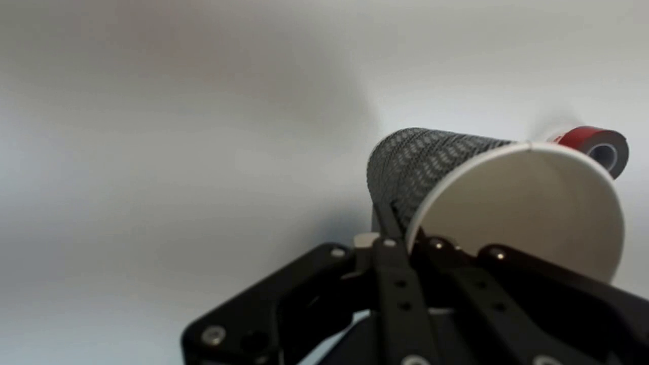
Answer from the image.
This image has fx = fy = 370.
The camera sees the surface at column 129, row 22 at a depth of 0.289 meters.
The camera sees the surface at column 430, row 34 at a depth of 0.309 meters.
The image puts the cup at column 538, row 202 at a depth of 0.173 meters.
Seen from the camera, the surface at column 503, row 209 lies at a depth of 0.189 meters.
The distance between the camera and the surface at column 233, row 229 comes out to 0.351 meters.
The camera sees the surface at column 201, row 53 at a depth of 0.300 meters.
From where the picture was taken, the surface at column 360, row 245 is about 0.137 meters away.
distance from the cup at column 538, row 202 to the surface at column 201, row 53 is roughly 0.262 meters
